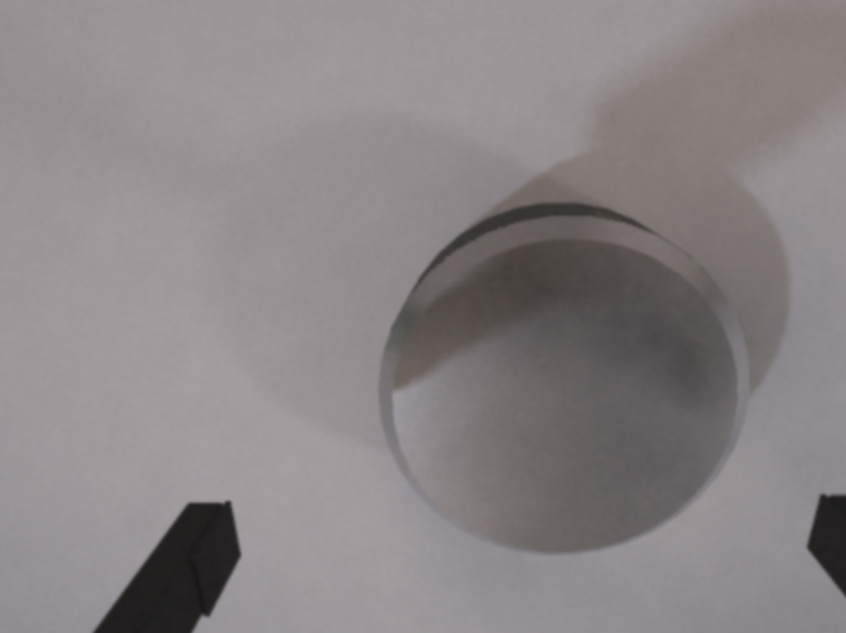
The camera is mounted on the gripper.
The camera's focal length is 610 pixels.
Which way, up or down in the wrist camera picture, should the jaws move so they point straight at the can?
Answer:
up
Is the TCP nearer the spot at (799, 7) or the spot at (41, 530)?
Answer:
spot at (799, 7)
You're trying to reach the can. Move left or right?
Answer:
right
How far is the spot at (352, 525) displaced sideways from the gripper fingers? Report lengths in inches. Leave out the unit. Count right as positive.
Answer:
-1.9
